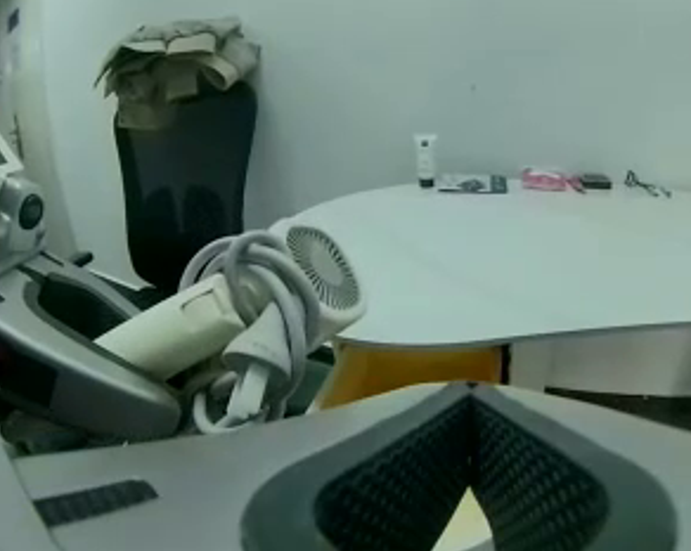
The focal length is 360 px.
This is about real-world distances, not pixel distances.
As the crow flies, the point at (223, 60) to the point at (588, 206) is 87 centimetres.
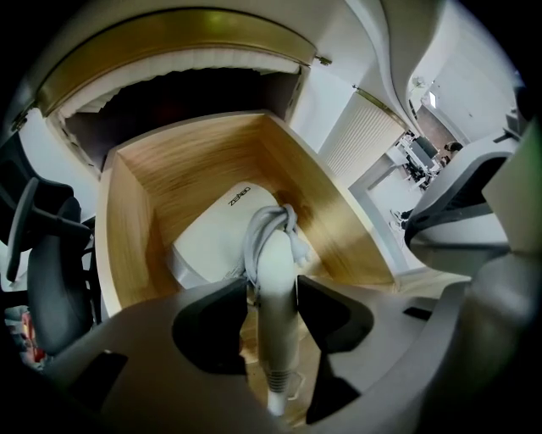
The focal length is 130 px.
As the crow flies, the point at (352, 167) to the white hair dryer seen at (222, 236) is 68 centimetres.
